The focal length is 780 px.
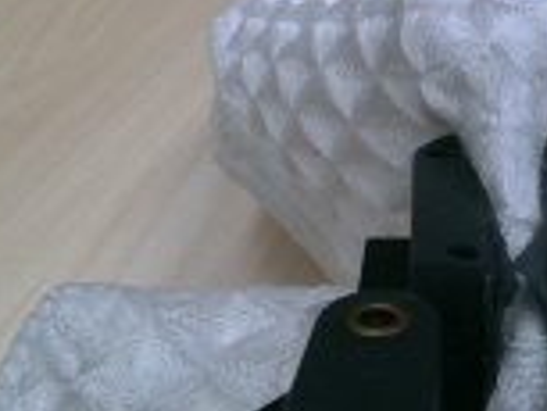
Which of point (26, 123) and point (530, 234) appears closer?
point (530, 234)

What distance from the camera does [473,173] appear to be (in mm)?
92

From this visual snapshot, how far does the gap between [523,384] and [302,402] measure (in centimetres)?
2.9

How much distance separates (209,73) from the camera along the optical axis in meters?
0.261

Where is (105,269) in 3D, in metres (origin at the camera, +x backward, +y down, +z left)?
(-0.229, 0.017, 0.045)

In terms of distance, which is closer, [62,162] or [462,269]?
[462,269]

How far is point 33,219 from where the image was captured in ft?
0.786

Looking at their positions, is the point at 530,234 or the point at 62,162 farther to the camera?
the point at 62,162

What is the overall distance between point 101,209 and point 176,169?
24mm

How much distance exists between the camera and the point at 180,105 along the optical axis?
25.5cm

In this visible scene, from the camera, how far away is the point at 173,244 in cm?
23.1

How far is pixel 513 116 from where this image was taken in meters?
0.089

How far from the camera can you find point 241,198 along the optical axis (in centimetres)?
23.6

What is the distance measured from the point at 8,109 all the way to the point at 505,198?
205 millimetres

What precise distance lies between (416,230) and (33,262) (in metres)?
0.170

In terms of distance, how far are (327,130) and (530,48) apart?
0.042 metres

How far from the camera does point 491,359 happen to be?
82mm

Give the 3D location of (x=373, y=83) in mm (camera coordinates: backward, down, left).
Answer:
(-108, -17, -14)

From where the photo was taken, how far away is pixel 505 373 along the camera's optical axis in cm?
8.1

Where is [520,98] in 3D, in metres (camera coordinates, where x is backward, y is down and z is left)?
(-0.090, -0.013, -0.030)
